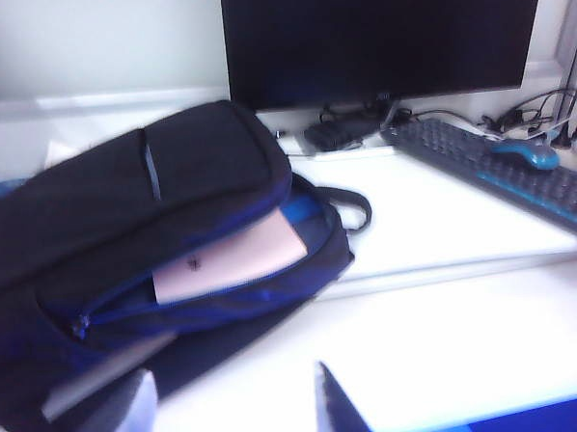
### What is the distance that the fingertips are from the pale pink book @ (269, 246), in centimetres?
It measures 38.3 cm.

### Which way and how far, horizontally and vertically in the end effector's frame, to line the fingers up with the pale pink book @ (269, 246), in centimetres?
Move 0.1 cm to the left and 19.5 cm down.

